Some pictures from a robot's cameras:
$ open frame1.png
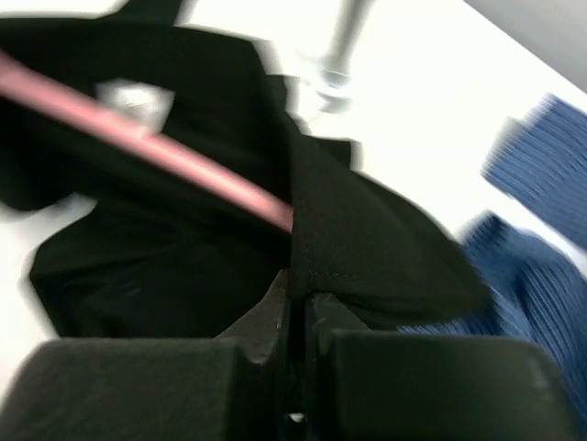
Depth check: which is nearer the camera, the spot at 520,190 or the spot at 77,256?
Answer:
the spot at 77,256
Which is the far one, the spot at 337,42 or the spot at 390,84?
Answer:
the spot at 390,84
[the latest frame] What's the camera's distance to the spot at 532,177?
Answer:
about 381 millimeters
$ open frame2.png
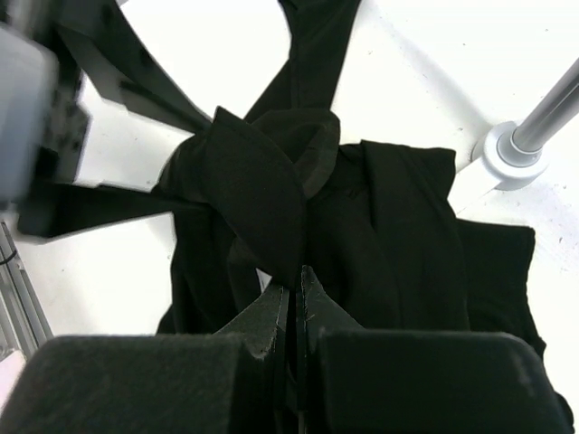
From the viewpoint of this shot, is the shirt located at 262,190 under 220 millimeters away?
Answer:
yes
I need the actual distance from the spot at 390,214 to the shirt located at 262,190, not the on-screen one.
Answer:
about 184 millimeters
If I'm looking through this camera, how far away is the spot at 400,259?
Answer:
about 279 millimeters
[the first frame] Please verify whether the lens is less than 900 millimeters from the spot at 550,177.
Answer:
yes
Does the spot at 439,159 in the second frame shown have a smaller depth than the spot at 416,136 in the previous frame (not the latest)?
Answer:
yes
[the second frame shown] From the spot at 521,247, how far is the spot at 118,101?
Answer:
about 316 millimeters
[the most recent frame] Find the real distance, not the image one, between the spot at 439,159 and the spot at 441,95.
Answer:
about 90 millimeters
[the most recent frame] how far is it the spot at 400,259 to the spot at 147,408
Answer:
about 267 millimeters
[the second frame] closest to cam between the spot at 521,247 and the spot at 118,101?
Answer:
the spot at 118,101
